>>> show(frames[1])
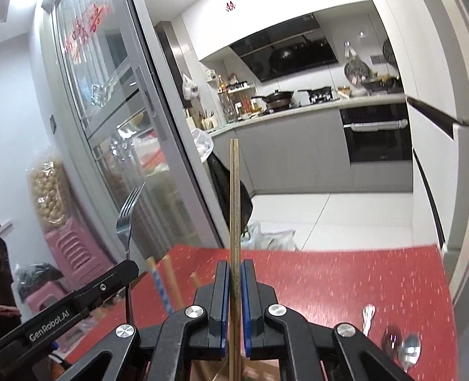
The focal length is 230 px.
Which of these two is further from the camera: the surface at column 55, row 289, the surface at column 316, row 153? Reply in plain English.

The surface at column 316, row 153 lies farther out.

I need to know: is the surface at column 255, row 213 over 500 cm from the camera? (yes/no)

no

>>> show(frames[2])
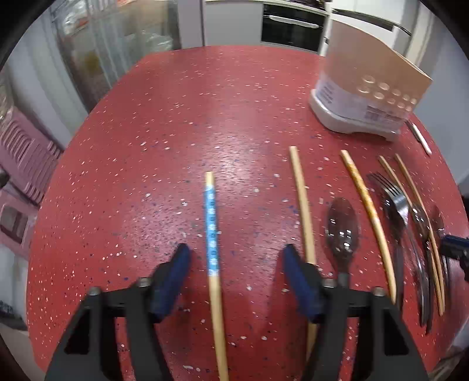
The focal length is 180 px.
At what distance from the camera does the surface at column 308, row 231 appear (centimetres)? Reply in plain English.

The surface at column 308, row 231 sits about 13 cm away.

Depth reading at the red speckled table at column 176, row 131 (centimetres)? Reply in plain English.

The red speckled table at column 176, row 131 sits about 19 cm away.

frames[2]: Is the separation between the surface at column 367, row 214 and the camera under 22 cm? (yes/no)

yes

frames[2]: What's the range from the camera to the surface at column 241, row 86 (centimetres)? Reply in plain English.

23 cm, roughly.

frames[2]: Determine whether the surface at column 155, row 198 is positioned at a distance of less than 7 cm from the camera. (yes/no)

no

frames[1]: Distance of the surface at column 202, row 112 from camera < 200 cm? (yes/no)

no

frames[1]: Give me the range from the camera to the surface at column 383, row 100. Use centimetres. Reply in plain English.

Approximately 130 cm.

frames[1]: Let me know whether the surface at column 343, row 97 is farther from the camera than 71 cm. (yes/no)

yes

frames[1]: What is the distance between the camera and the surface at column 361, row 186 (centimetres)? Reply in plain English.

About 168 cm from the camera.

